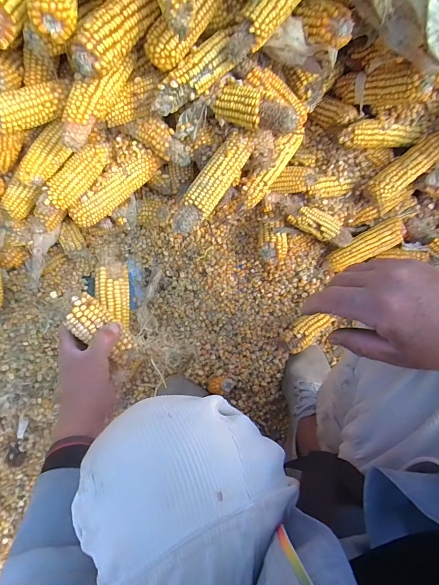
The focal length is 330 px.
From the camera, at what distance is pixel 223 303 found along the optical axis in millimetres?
693

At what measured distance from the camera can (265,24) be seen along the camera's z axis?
0.45 metres

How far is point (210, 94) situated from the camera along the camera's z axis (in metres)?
0.50

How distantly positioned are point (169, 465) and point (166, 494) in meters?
0.01

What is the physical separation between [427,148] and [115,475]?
0.70 metres

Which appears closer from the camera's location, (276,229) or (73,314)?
(73,314)

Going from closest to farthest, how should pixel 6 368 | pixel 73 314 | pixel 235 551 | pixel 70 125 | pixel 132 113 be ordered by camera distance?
pixel 235 551
pixel 73 314
pixel 70 125
pixel 132 113
pixel 6 368

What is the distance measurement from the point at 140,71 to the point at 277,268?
41.0 centimetres

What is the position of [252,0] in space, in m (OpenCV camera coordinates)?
(0.042, -0.375, 0.430)

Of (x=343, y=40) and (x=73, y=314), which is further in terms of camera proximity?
(x=343, y=40)

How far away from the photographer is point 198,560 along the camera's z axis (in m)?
0.20

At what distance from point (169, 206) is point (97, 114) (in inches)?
8.53

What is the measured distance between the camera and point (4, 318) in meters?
0.66

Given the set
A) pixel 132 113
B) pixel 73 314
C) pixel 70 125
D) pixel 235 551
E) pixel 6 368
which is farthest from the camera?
pixel 6 368

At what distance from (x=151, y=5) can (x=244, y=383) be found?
579mm

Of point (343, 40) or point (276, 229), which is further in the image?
point (276, 229)

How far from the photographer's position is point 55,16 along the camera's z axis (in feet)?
1.22

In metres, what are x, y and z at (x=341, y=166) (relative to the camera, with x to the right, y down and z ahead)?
(0.236, -0.245, 0.649)

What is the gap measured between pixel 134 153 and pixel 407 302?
49.7cm

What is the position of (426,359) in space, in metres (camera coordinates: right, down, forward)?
(0.140, 0.046, 0.227)

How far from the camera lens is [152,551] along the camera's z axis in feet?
0.62

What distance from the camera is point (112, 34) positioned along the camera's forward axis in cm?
40.7

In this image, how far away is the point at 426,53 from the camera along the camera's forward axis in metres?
0.46
